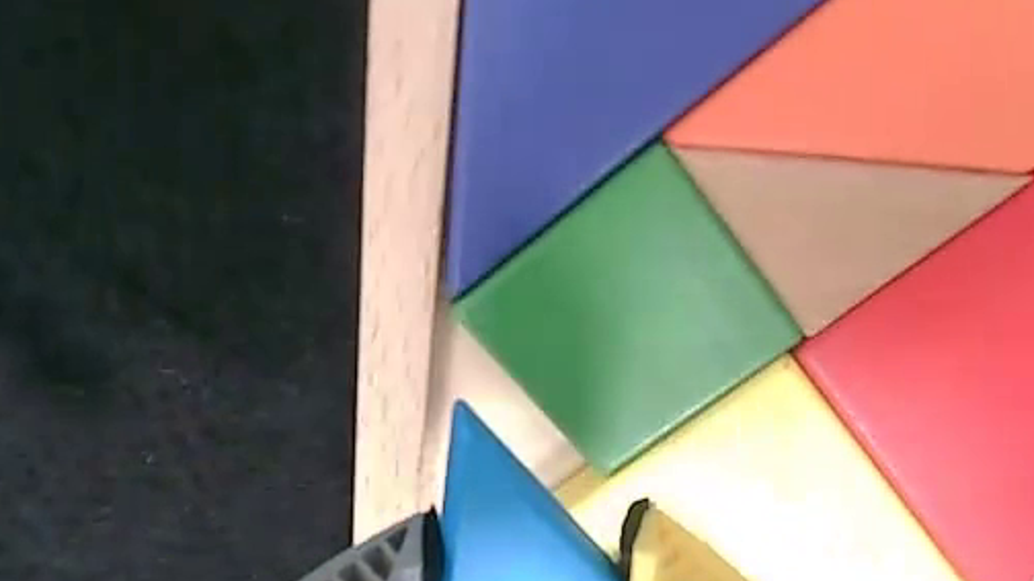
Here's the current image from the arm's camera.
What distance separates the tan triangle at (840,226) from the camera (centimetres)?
12.6 centimetres

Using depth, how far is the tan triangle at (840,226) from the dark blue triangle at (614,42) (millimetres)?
40 millimetres

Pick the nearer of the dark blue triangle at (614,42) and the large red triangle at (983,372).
The dark blue triangle

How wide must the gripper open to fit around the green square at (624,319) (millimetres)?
35 millimetres

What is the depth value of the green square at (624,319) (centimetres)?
12.9 centimetres

